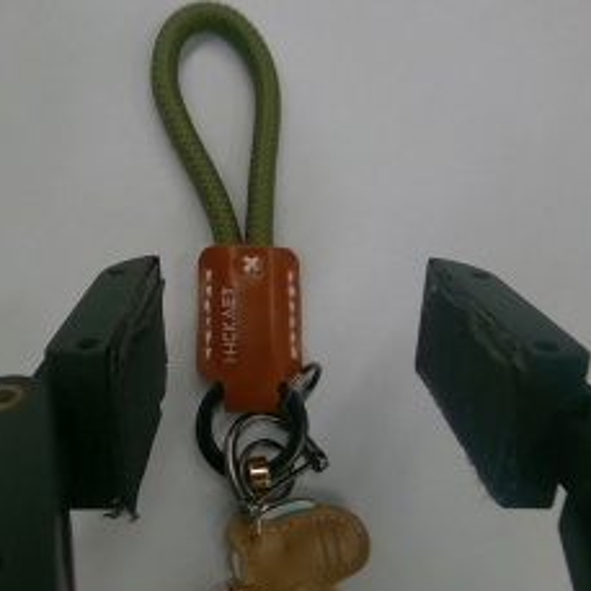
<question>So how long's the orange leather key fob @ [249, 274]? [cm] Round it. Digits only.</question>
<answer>4</answer>
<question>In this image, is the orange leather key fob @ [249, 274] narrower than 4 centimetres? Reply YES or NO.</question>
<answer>YES</answer>
